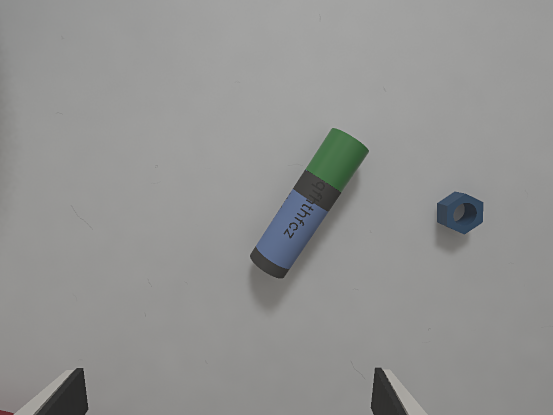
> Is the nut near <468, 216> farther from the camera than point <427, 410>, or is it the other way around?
Point <427, 410>.
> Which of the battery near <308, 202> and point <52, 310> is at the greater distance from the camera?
Point <52, 310>.
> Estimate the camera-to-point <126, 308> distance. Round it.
15 cm.
